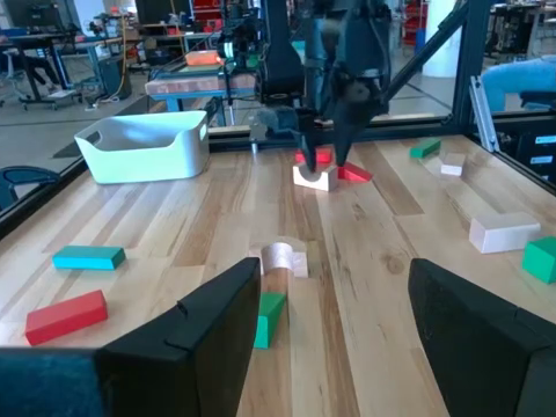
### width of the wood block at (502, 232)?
To grasp the wood block at (502, 232), the gripper must open about 0.039 meters.

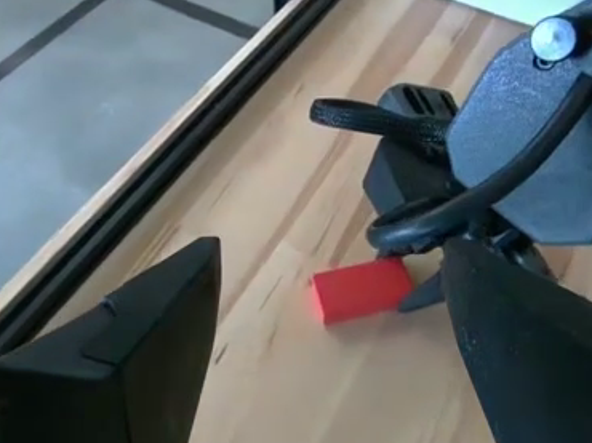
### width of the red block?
To grasp the red block, the gripper must open about 0.032 meters.

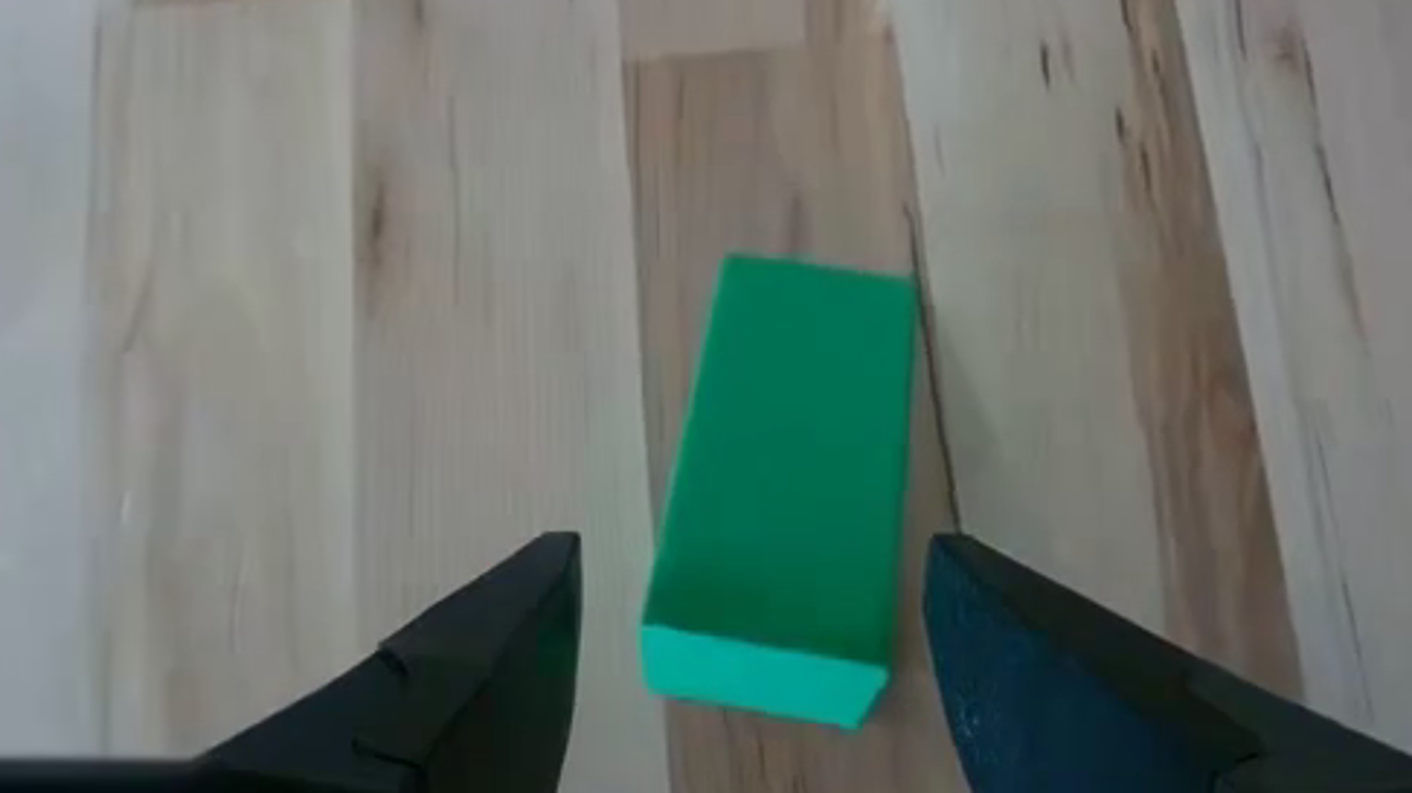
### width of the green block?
To grasp the green block, the gripper must open about 0.029 meters.

